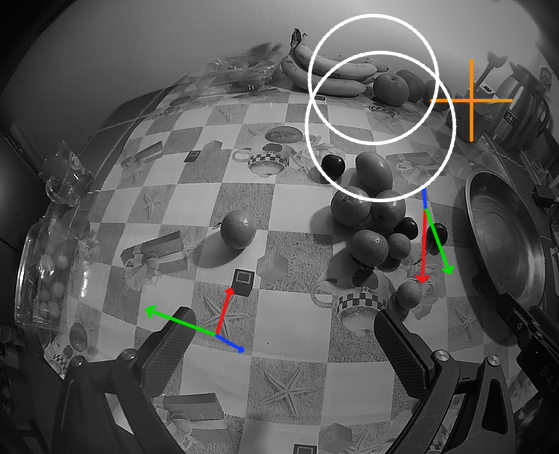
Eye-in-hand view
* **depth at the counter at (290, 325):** 182 mm.
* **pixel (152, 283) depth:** 203 mm.
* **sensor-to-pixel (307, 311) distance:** 187 mm.
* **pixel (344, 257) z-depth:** 206 mm.
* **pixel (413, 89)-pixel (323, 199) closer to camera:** Pixel (323, 199).
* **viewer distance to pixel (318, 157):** 261 mm.
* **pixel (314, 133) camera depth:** 279 mm.
